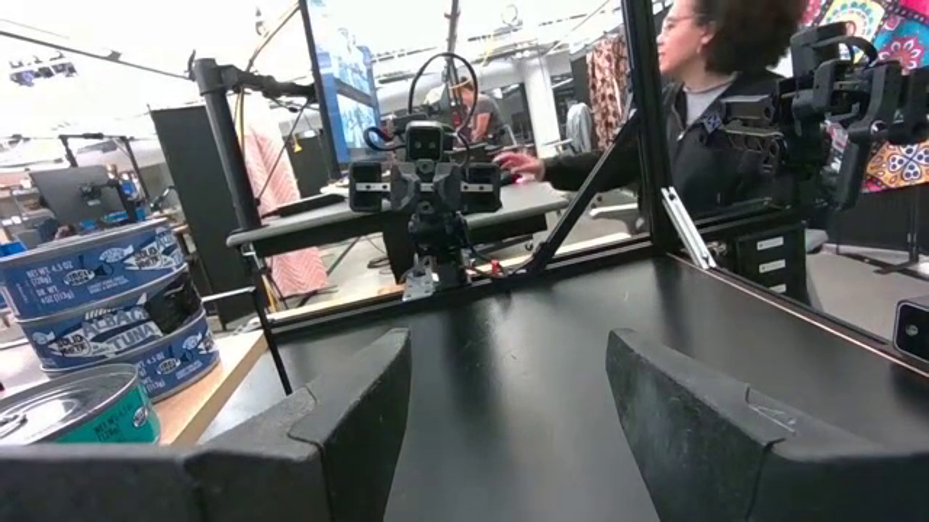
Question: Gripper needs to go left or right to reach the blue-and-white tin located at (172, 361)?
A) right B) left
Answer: B) left

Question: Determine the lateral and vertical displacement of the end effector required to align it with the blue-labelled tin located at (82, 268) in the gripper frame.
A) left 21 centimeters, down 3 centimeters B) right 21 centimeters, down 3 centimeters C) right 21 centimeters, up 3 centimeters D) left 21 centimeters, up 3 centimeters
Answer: A) left 21 centimeters, down 3 centimeters

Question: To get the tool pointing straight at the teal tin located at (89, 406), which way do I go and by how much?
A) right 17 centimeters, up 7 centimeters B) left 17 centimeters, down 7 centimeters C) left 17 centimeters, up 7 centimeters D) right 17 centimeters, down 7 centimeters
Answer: B) left 17 centimeters, down 7 centimeters

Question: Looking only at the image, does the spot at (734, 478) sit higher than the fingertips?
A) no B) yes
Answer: A) no

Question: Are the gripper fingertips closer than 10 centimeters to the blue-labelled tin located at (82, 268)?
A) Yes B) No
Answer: B) No

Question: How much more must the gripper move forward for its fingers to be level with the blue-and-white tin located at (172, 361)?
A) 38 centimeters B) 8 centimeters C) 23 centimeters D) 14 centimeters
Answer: D) 14 centimeters

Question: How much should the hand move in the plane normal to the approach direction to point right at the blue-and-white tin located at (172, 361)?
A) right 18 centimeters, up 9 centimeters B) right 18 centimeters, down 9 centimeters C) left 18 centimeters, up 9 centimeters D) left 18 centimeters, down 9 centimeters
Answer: D) left 18 centimeters, down 9 centimeters

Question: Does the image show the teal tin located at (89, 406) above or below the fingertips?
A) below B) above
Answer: A) below

